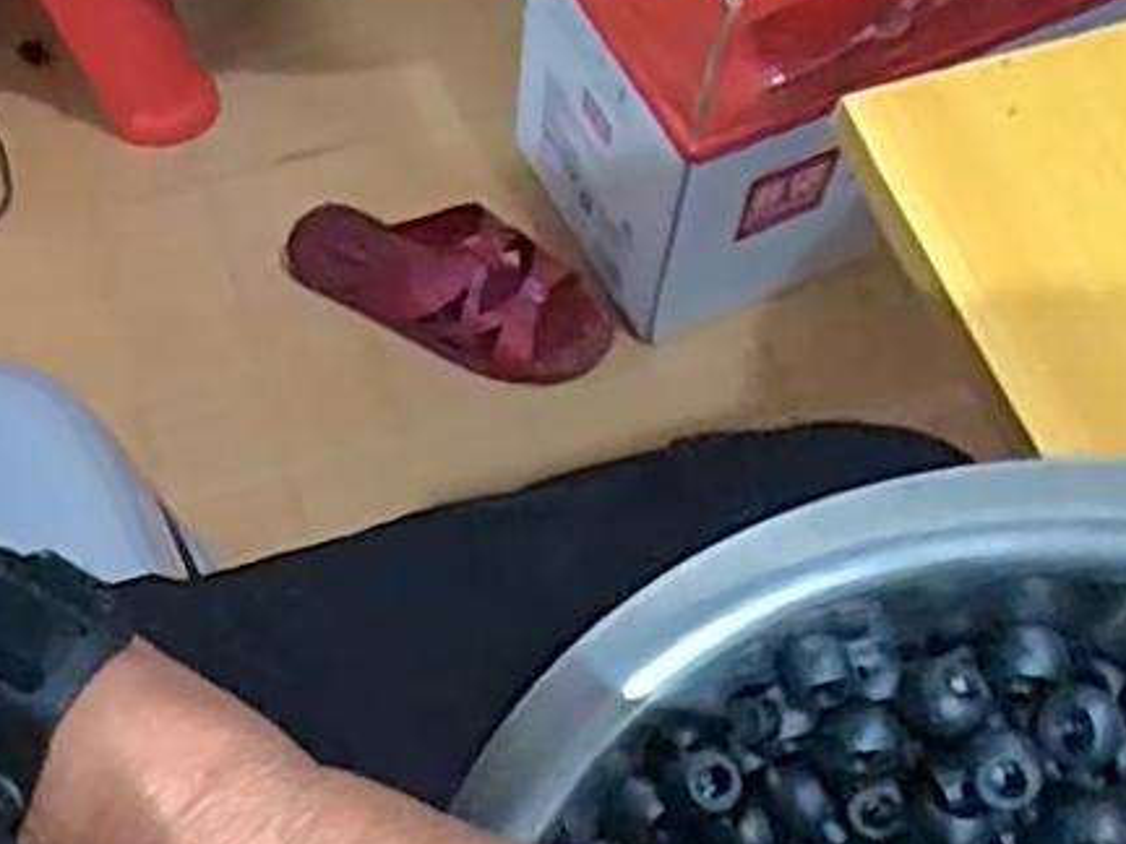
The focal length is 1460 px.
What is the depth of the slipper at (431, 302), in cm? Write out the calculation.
Edges: (311, 209), (603, 361)
Physical size parallel to the image plane ≈ 22.6 cm
Size in the image = sqrt((603 - 311)^2 + (361 - 209)^2) = 329 px
Distance = focal length * physical size / size in the image = 1460 * 22.6 / 329 = 100.3 cm
